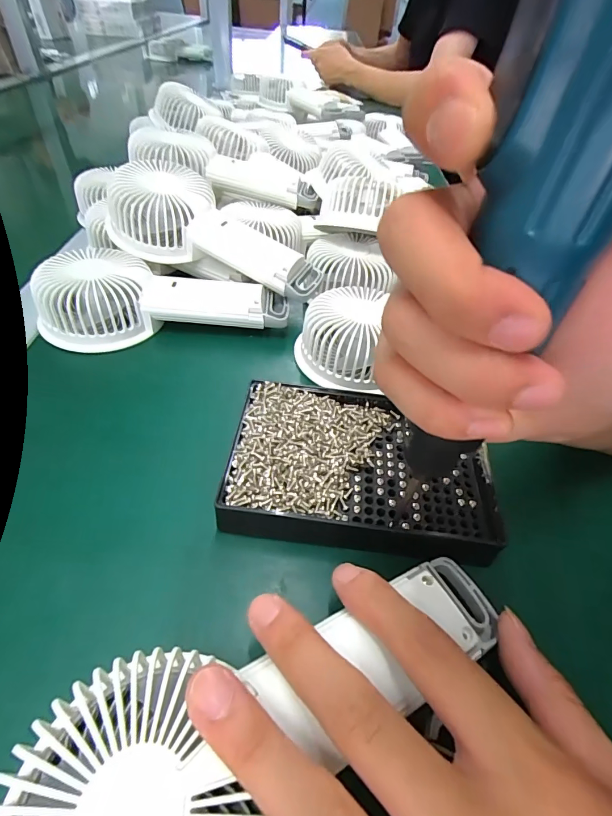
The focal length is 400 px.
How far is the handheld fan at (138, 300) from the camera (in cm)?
30.4
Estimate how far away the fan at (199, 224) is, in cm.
32.2
